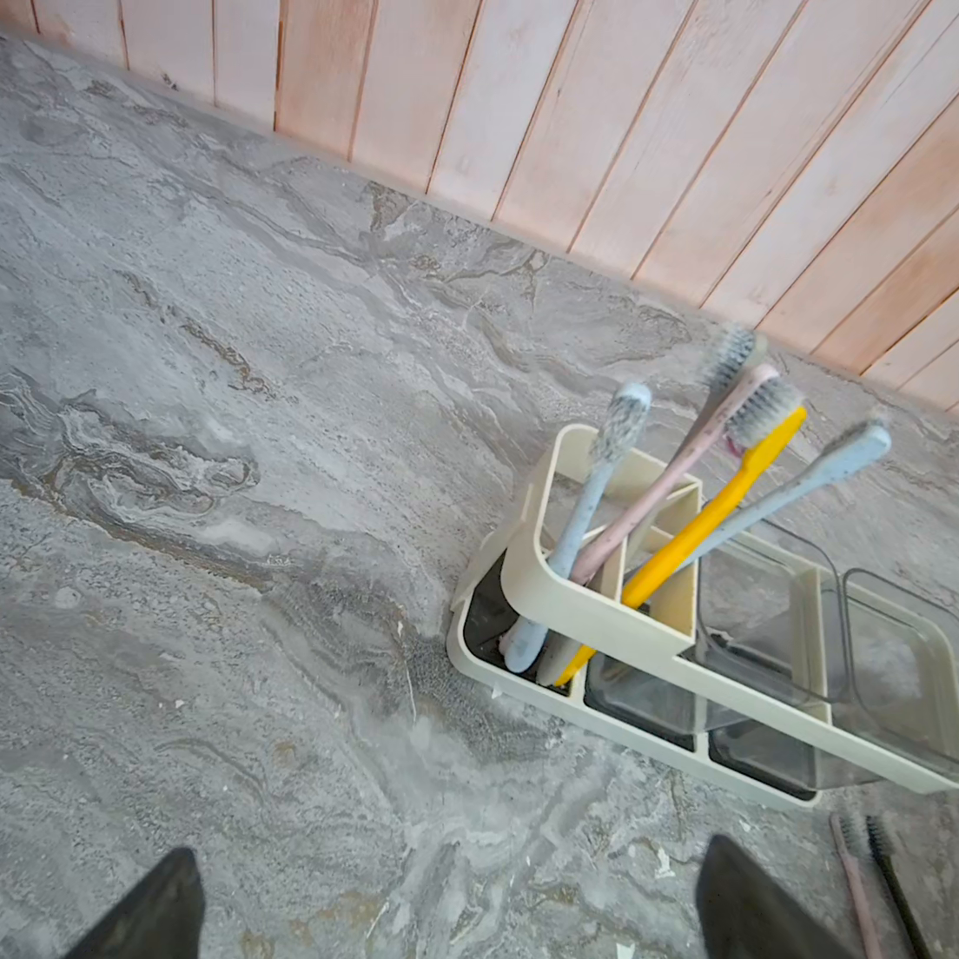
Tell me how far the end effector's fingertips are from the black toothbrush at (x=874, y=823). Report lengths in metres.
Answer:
I estimate 0.37 metres.
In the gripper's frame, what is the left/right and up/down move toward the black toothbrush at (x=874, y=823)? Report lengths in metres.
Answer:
The gripper should go 0.25 metres right and 0.21 metres down.
